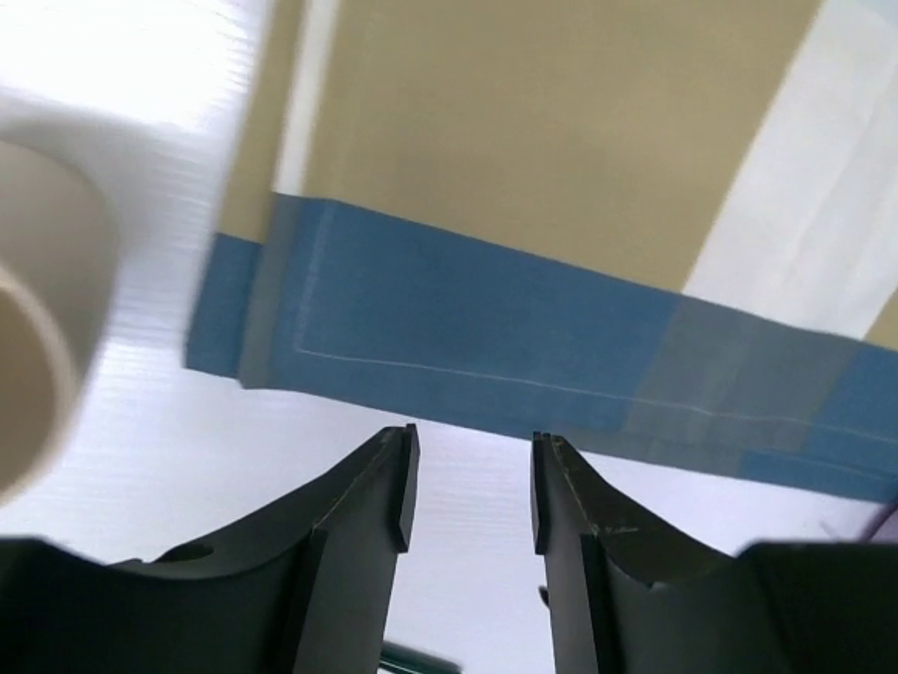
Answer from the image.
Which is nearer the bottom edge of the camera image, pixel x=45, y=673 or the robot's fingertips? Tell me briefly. Pixel x=45, y=673 is closer to the bottom edge than the robot's fingertips.
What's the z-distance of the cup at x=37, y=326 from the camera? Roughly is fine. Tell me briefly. Looks like 121 millimetres.
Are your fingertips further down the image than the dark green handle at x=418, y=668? No.
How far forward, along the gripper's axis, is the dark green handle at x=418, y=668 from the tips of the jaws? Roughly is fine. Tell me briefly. Around 13 millimetres forward.
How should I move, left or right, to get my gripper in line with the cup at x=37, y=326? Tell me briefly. Left for the cup at x=37, y=326.
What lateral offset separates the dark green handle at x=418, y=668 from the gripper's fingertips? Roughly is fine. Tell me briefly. About 40 millimetres left, I think.
